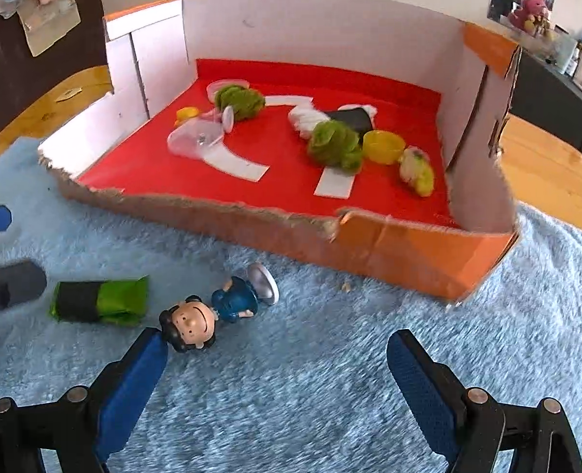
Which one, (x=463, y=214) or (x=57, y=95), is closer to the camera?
(x=463, y=214)

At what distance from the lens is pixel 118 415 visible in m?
0.062

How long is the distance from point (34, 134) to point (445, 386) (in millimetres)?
475

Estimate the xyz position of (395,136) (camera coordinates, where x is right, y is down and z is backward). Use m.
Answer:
(0.077, -0.073, -0.202)

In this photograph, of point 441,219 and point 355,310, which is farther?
point 441,219

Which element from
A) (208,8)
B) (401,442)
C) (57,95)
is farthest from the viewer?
(57,95)

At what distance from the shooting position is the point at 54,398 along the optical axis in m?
0.098

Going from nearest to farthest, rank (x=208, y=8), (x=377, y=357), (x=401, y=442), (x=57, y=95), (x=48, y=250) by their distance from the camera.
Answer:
(x=401, y=442) < (x=377, y=357) < (x=48, y=250) < (x=208, y=8) < (x=57, y=95)

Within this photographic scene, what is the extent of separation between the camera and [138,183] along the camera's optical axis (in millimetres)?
180

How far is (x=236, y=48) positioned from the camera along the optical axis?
0.856ft

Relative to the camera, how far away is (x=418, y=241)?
9.8 cm

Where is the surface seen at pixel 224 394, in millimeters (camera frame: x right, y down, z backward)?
(-27, 65, -110)

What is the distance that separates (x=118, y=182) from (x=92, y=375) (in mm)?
129

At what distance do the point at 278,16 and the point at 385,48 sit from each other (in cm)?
10.4

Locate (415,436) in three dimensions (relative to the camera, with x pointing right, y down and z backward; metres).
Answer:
(0.053, 0.082, -0.096)

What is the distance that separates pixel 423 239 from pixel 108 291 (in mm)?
142

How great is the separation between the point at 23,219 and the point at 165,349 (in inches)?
7.53

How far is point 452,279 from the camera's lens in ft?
0.381

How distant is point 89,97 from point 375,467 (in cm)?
49.9

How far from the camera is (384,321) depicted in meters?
0.130

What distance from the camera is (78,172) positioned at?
0.188 meters

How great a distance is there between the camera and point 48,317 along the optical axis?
4.90 inches

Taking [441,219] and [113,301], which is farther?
[441,219]
